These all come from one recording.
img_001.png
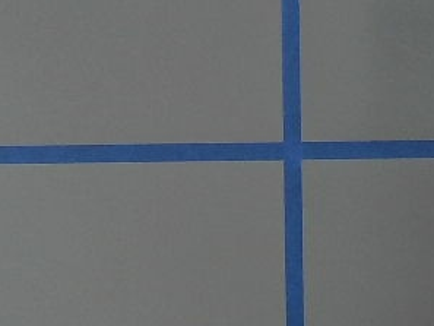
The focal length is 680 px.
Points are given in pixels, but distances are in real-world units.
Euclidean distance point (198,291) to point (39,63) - 0.15 metres
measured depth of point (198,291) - 0.38 metres
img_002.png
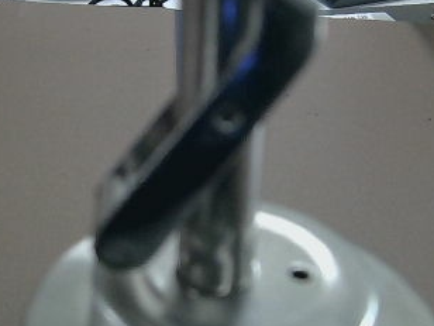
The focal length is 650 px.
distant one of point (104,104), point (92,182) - Point (104,104)
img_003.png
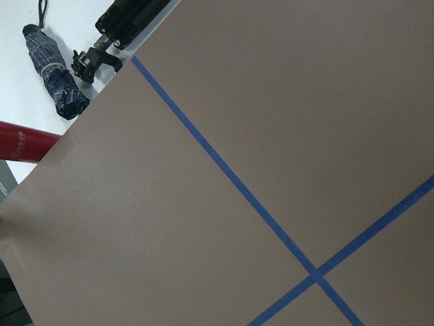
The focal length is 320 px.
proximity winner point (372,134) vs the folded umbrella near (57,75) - Point (372,134)
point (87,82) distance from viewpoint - 0.60 metres
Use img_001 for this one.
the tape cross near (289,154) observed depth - 0.39 metres
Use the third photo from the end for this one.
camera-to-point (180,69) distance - 0.38 metres
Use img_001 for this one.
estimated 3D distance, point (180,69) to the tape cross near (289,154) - 0.08 metres
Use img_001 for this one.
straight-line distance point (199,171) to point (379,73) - 0.11 metres
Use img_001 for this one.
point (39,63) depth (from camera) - 0.38 metres
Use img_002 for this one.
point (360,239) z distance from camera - 0.37 metres
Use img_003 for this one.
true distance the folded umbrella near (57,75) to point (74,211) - 0.28 metres
